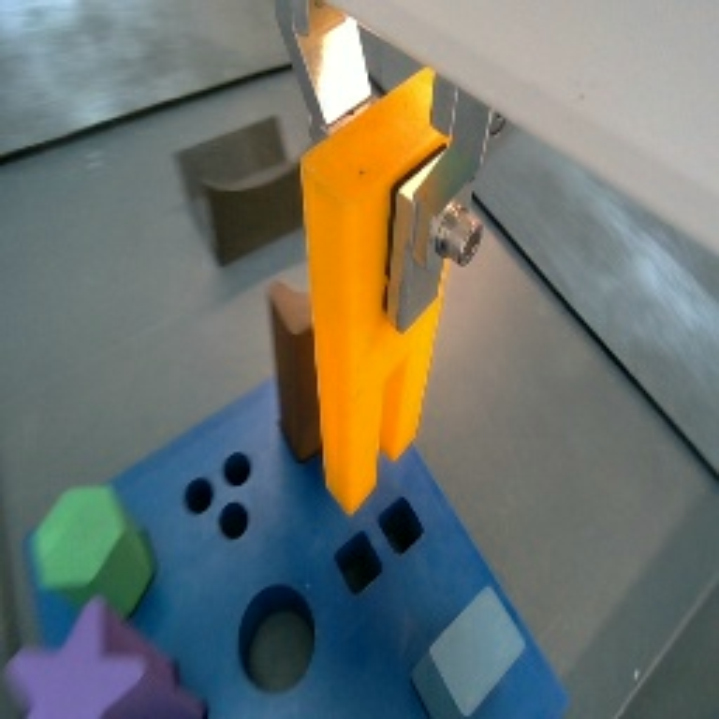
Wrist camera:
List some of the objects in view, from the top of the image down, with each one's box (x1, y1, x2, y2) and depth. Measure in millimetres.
1. brown block: [270, 281, 320, 461], 214 mm
2. blue board with holes: [112, 382, 565, 719], 295 mm
3. green hexagonal block: [31, 486, 154, 618], 211 mm
4. light blue block: [413, 587, 525, 719], 202 mm
5. purple star block: [6, 598, 205, 719], 145 mm

